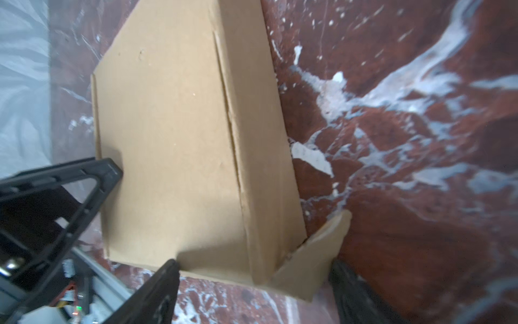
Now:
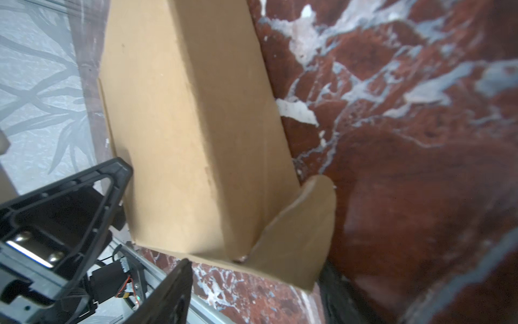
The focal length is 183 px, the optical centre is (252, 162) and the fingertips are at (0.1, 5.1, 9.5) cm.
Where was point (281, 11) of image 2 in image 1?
[314, 68]
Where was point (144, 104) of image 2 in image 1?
[158, 117]
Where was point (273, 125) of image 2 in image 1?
[287, 164]
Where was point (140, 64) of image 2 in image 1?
[164, 77]
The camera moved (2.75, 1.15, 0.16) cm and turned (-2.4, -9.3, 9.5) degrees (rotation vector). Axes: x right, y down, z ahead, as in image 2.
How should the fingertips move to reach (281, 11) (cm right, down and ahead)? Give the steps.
In image 1: (314, 68)
Lens distortion: small
Corrected for the turn = (314, 68) rotated by (2.4, 9.3, -9.5) degrees = (332, 39)
Shift in x = 332 − 281 = 51 px
Pixels from centre = 332 − 252 = 80 px
Depth = (focal length × move right − pixels from centre × move ahead) ÷ shift = (183 × 2.75 − 80 × 0.16) ÷ 51 = (503.25 − 12.8) ÷ 51 = 490.45 ÷ 51 = 9.6 cm
Right of the camera ≈ 1.5 cm
Down from the camera ≈ -7.5 cm
Offset = (right, down, depth) − fingertips = (1.5, -7.5, 9.6) − (0.1, 5.1, 9.5) = (1.4, -12.6, 0.1) cm
If I closed now, would that point be between the fingertips? no
